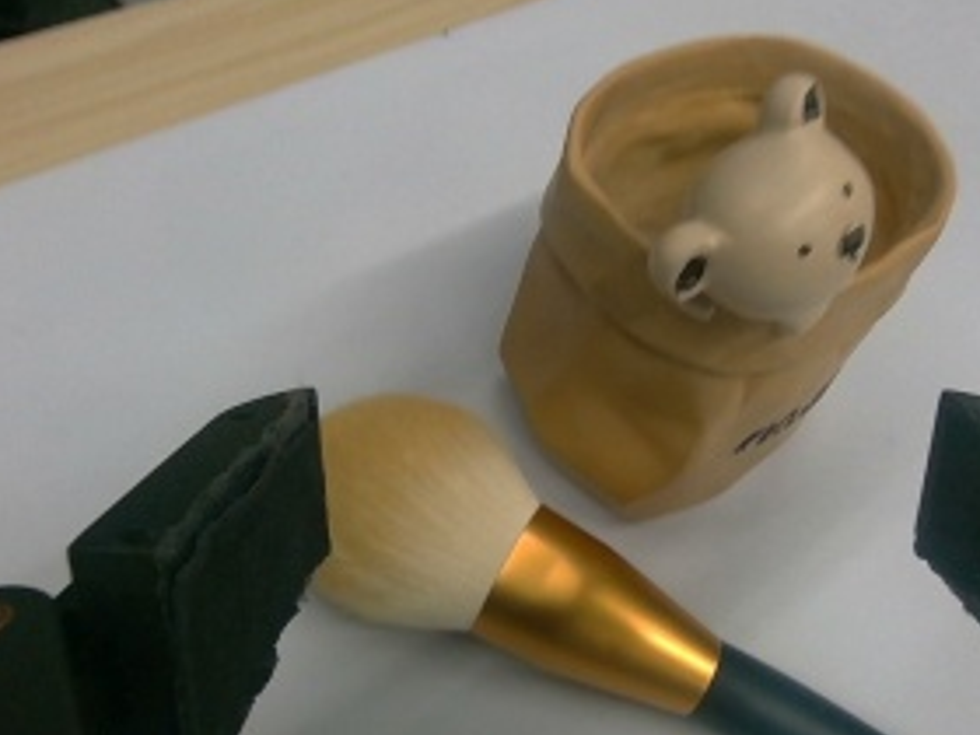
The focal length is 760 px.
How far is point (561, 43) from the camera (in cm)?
27.5
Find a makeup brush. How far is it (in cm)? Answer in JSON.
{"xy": [456, 558], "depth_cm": 14.8}
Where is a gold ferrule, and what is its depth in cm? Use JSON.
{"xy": [575, 614], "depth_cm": 15.0}
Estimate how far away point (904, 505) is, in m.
0.193
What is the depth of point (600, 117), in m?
0.150
